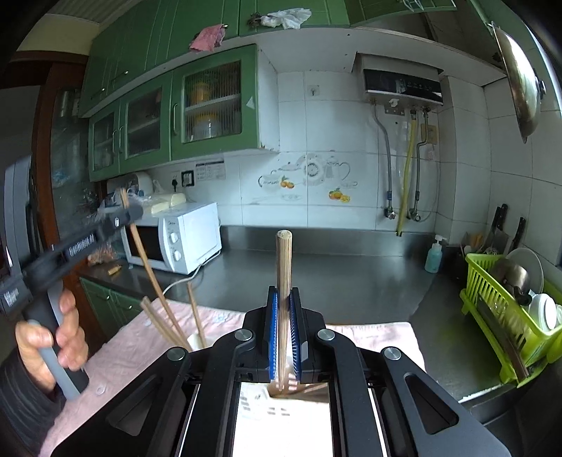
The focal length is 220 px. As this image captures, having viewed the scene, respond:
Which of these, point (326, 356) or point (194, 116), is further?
point (194, 116)

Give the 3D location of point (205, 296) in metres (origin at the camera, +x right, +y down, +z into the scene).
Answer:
(-0.255, 0.194, 0.693)

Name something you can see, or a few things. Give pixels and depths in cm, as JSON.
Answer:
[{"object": "pink cloth", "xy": [116, 355], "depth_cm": 37.3}]

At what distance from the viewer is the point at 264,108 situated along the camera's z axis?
2.214ft

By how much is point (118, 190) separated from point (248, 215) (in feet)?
2.705

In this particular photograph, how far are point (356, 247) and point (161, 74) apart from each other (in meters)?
1.202

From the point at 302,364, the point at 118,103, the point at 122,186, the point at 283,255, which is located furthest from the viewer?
the point at 122,186

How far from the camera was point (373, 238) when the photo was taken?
96.5 centimetres

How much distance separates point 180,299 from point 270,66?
0.982 meters

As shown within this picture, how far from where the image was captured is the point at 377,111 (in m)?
0.781

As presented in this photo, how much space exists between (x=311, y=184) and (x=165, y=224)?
2.148 feet

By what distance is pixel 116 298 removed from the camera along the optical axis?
76.7 centimetres

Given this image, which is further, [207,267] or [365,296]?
[207,267]

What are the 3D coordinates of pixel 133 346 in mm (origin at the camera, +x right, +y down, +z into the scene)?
(-383, 278, 419)

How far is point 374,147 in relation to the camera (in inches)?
33.20

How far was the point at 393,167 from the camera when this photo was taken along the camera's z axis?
845 mm

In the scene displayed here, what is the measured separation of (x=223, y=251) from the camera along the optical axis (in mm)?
1089

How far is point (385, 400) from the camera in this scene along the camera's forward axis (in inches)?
2.01
